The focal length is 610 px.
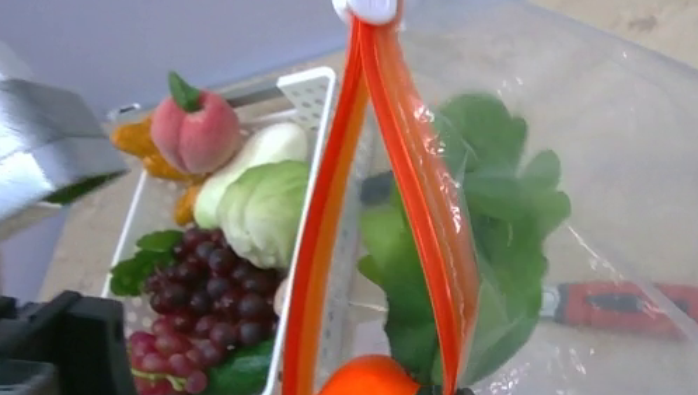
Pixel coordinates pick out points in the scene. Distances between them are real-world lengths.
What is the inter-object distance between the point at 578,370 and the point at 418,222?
0.30m

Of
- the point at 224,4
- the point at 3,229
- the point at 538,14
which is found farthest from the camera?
the point at 224,4

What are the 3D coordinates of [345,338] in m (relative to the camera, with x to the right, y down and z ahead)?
(-0.002, 0.092, 0.396)

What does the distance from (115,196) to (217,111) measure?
0.29m

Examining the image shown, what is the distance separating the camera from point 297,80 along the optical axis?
1.829ft

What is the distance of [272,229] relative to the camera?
494 millimetres

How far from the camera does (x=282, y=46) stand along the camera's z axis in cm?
73.4

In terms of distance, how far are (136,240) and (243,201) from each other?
5.16 inches

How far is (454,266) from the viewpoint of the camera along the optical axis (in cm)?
12.2

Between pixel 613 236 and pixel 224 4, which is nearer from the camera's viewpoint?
pixel 613 236

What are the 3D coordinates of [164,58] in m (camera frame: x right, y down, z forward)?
(-0.216, -0.165, 0.793)

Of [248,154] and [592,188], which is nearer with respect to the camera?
[592,188]

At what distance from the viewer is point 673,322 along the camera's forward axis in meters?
0.35

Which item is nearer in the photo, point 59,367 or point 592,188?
point 59,367

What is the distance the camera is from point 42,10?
760 millimetres

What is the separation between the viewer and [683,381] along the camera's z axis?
0.34 m

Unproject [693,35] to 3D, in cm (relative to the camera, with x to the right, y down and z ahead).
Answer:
(27.4, -13.1, 45.7)

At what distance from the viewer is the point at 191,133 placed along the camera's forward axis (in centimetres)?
56.0

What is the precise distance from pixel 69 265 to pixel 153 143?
0.27 metres

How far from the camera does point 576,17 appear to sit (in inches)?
20.86

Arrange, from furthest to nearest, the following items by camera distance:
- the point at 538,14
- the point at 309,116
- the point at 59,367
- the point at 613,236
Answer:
1. the point at 309,116
2. the point at 538,14
3. the point at 613,236
4. the point at 59,367

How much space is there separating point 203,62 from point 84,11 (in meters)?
0.13

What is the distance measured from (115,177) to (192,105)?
0.42m
